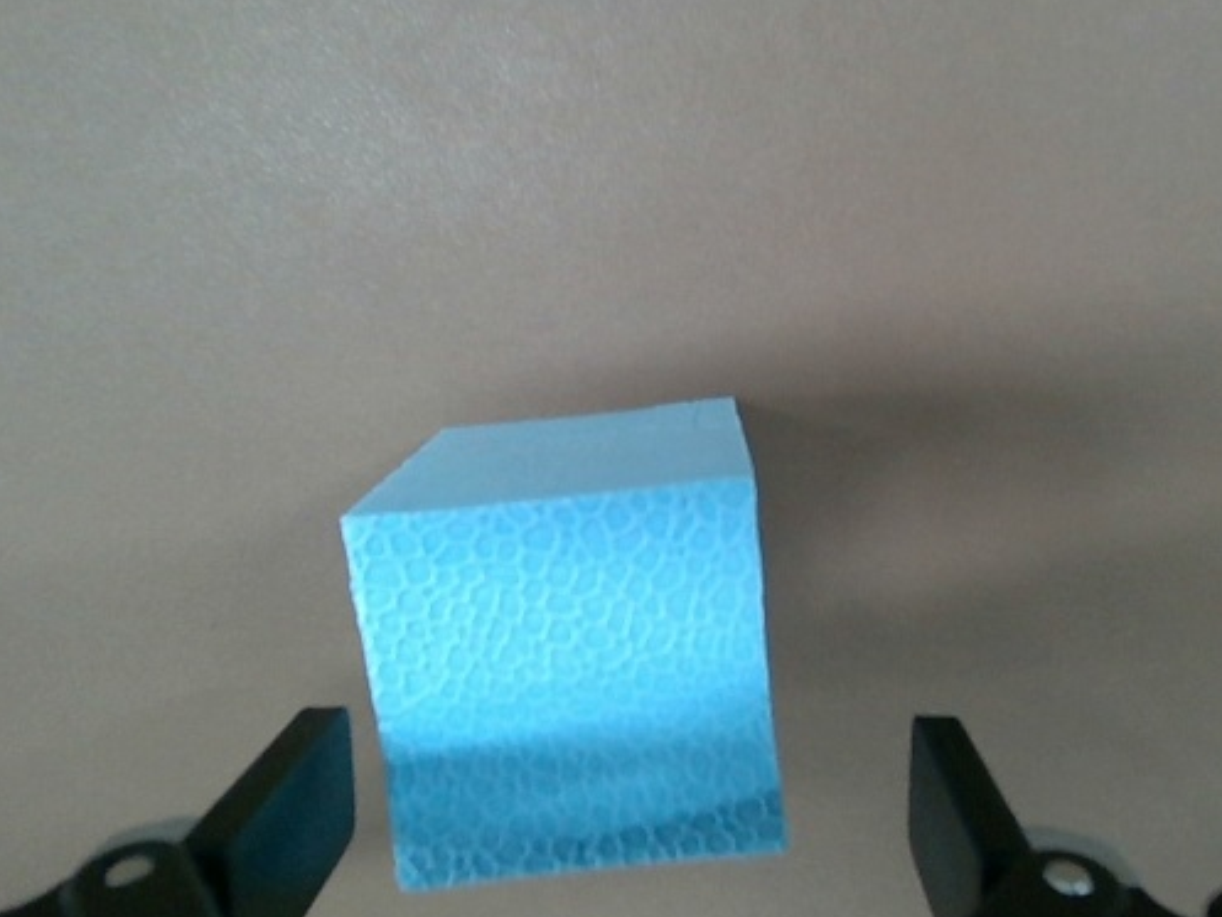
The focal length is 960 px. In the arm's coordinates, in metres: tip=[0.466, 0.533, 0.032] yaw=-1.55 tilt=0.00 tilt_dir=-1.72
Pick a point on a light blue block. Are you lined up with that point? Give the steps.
Light blue block: pixel (556, 574)
Spot straight below the gripper: (639, 733)
Gap right in the picture ≈ -0.009 m
Gap up in the picture ≈ 0.038 m
Picture right, in the arm's axes = (cos(yaw), sin(yaw)) = (cos(-1.55), sin(-1.55)) = (0.021, -1.000)
Picture up, in the arm's axes = (-sin(yaw), cos(yaw)) = (1.000, 0.021)
Move = gap right × picture right + gap up × picture up = -0.009 × (0.021, -1.000) + 0.038 × (1.000, 0.021) = (0.038, 0.010) m
New position = tip + move = (0.466, 0.533) + (0.038, 0.010) = (0.504, 0.543) m
Distance to move = √(0.038² + 0.010²) = 0.039 m
Lined up (within 0.02 m)? 0.039 ≥ 0.02, so no
